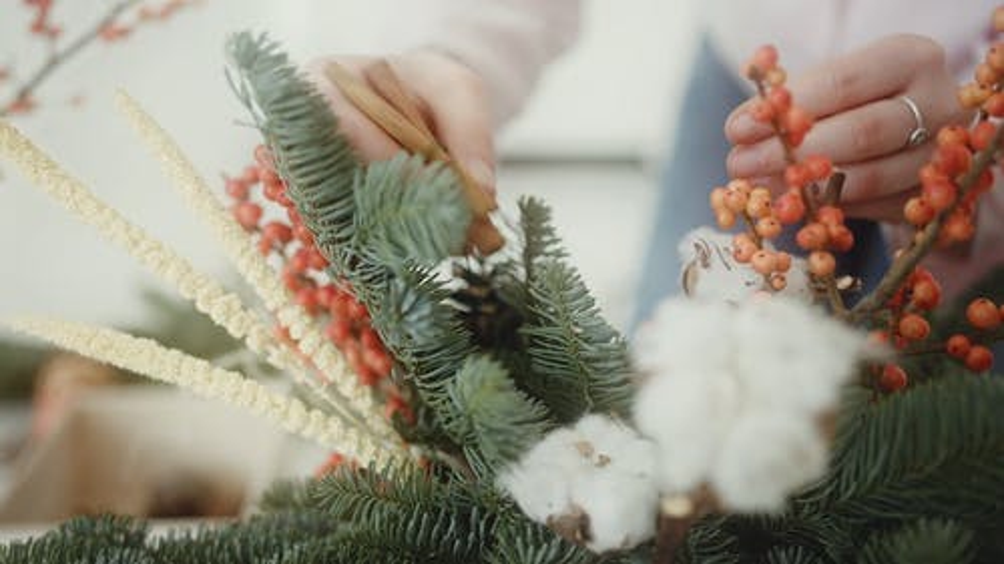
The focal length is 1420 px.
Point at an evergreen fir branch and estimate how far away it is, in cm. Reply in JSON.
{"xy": [298, 139], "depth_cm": 57.2}
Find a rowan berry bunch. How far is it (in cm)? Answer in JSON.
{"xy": [312, 275], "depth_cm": 70.4}
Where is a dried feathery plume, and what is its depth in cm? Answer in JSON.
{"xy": [205, 382], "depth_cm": 63.5}
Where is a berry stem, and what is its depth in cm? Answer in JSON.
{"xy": [808, 199], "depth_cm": 59.8}
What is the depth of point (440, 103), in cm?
68.9
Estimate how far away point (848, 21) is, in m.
1.01
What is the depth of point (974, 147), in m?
0.58
